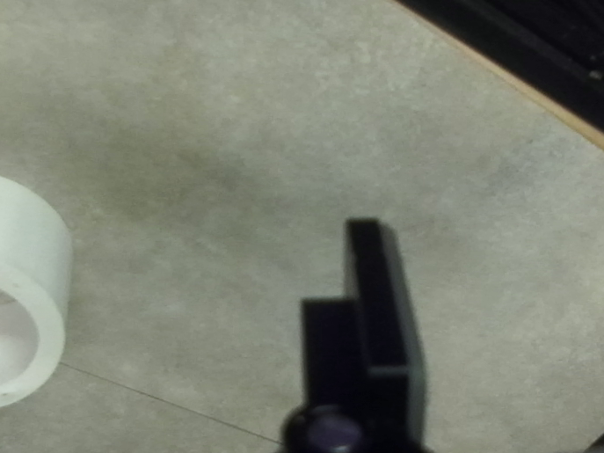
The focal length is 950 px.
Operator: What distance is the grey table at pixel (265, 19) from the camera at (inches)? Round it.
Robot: The depth is 10 in.
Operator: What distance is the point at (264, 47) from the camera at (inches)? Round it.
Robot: The depth is 11 in.
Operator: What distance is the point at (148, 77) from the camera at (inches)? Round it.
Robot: The depth is 11 in.
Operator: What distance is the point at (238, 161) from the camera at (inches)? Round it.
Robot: The depth is 11 in.
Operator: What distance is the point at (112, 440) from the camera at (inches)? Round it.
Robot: The depth is 14 in.
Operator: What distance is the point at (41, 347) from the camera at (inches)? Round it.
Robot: The depth is 11 in.
